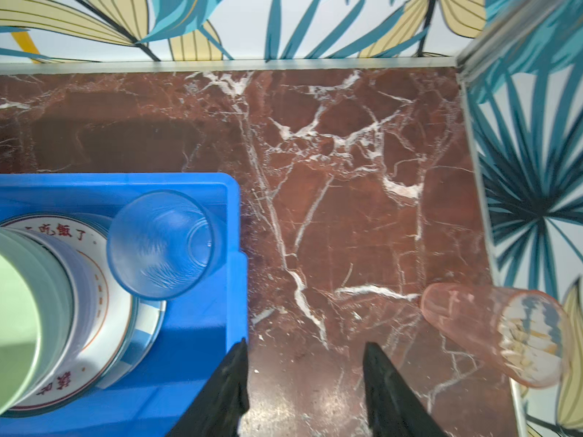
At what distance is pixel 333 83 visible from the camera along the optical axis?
0.389m

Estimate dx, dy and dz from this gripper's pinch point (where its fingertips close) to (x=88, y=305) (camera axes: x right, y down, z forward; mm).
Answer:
(-200, 30, 156)

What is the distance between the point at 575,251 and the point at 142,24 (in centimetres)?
64.0

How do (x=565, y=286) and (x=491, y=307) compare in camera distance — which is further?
(x=565, y=286)

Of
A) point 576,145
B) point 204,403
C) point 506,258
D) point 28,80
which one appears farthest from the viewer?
point 506,258

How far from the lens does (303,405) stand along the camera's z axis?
1.107 feet

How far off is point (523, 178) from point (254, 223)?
421mm

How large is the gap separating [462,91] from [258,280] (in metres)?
0.448

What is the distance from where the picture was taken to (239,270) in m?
0.253

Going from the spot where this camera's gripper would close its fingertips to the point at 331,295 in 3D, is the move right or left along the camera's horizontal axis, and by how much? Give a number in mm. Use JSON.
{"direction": "right", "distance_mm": 55}

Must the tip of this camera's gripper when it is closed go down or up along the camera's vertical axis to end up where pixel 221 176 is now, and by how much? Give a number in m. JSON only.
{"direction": "up", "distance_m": 0.090}

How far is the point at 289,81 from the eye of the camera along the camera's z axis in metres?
0.383

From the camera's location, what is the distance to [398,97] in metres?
0.394

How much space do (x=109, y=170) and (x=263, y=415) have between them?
374 millimetres

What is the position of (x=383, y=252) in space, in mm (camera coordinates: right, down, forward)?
(140, 47, 366)

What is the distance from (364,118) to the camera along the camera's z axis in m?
0.386

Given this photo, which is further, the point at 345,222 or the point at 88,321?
the point at 345,222

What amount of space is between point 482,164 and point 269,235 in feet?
1.353

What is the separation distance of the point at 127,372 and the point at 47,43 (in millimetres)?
421

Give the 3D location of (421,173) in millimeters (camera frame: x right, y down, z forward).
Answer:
(208, -67, 383)

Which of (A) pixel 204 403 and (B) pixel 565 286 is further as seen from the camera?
(B) pixel 565 286

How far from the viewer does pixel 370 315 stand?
0.356m

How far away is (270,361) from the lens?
0.340 m

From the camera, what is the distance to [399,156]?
15.10 inches

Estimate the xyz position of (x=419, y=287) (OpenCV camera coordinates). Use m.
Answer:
(0.194, 0.098, 0.365)

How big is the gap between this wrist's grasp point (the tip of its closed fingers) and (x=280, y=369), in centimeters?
28.4

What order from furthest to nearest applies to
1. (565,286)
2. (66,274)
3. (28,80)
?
1. (28,80)
2. (565,286)
3. (66,274)
